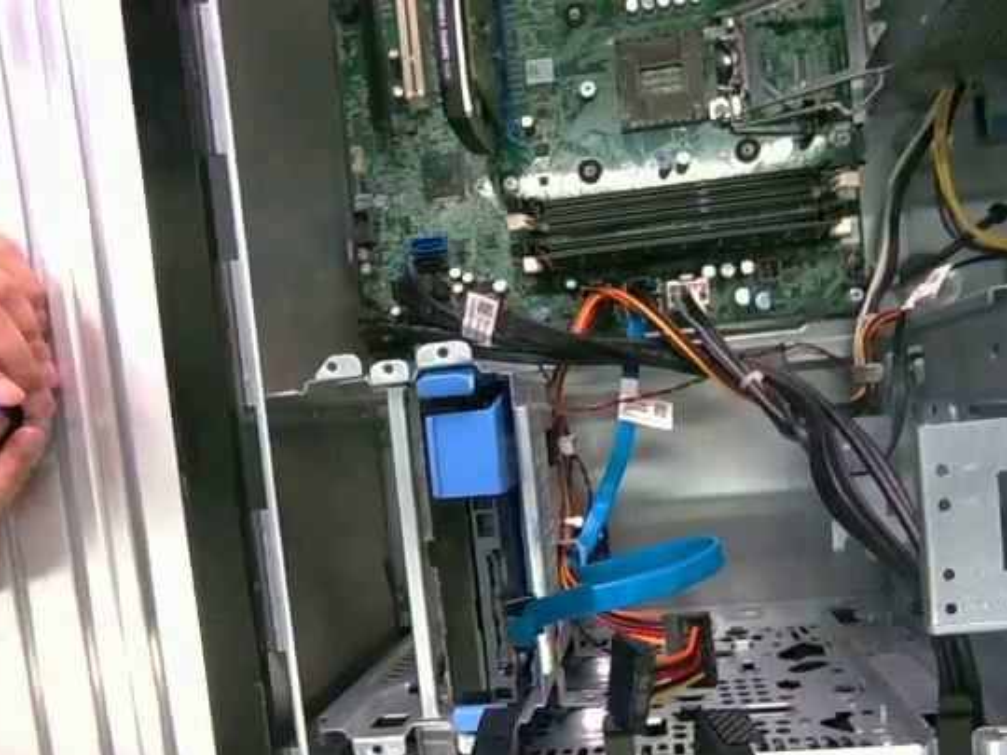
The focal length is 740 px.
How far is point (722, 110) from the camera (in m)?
0.35
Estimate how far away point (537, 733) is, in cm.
25.2
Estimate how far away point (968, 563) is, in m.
0.21
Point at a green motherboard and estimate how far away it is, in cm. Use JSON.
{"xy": [549, 150], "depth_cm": 35.9}
